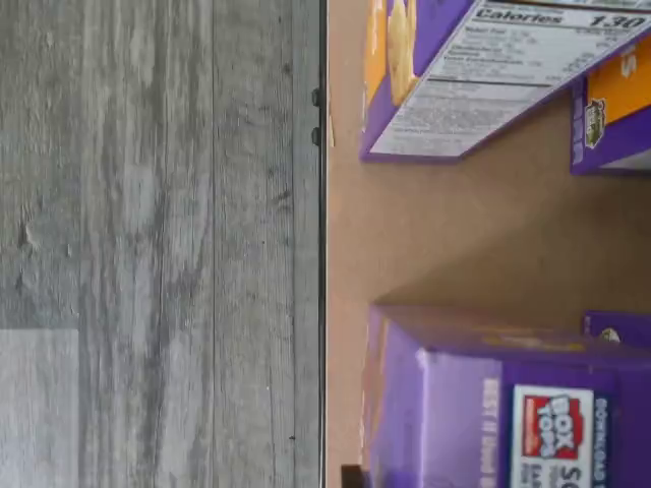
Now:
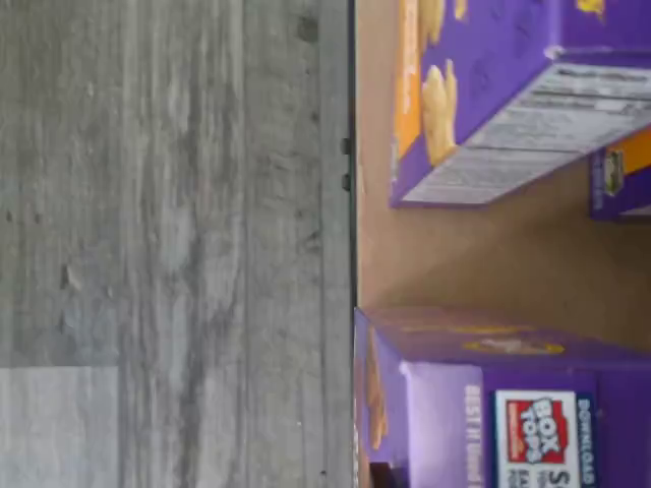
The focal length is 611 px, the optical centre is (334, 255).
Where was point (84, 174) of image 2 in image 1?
[42, 127]
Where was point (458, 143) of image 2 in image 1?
[418, 75]
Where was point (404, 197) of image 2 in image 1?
[372, 149]
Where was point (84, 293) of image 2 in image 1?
[43, 252]
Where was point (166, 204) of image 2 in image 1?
[129, 160]
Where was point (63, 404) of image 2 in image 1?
[22, 367]
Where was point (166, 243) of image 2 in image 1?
[129, 201]
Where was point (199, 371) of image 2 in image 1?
[164, 334]
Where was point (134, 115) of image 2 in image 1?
[95, 65]
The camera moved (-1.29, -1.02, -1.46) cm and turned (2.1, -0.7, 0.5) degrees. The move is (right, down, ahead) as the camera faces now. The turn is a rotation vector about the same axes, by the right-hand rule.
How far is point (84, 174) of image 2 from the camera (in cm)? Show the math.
Same point in image 1: (42, 127)
Lens distortion: small
With the camera's turn undone = (42, 127) rotated by (-2.1, 0.7, -0.5) degrees = (52, 153)
Disparity in x = 52 - 84 = -32 px
Pixels from centre = 52 - 334 = -282 px
Depth = (focal length × move right - pixels from centre × move ahead) / disparity = (611 × (-1.29) - (-282) × (-1.46)) / (-32) = (-788.19 - 411.72) / (-32) = -1199.91 / (-32) = 37.5 cm
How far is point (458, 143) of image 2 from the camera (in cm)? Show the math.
Same point in image 1: (418, 75)
Lens distortion: small
With the camera's turn undone = (418, 75) rotated by (-2.1, 0.7, -0.5) degrees = (423, 98)
Disparity in y = 98 - 143 = -45 px
Pixels from centre = 98 - 255 = -157 px
Depth = (focal length × move down - pixels from centre × move ahead) / disparity = (611 × (-1.02) - (-157) × (-1.46)) / (-45) = (-623.22 - 229.22) / (-45) = -852.44 / (-45) = 18.9 cm
